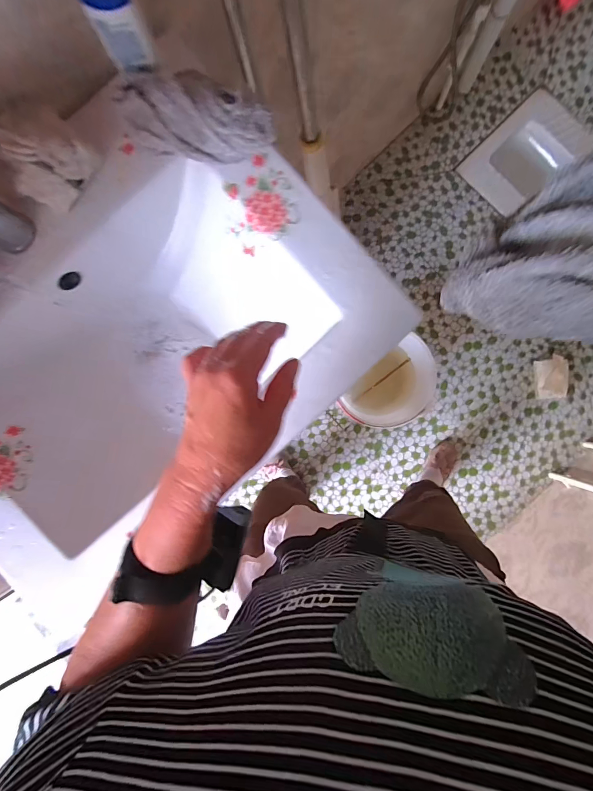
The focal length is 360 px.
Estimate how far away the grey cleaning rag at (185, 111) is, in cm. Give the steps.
Opposite edges: (114, 99), (274, 131)
Actual span ~ 18.0 cm
Span in the image = sqrt((274 - 114)**2 + (131 - 99)**2) = 163 px
Depth = focal length * actual span / span in the image = 360 * 18.0 / 163 = 39.8 cm
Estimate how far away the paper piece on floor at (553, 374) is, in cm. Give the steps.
Opposite edges: (553, 354), (553, 399)
Actual span ~ 15.0 cm
Span in the image = 399 - 354 = 45 px
Depth = focal length * actual span / span in the image = 360 * 15.0 / 45 = 120.0 cm
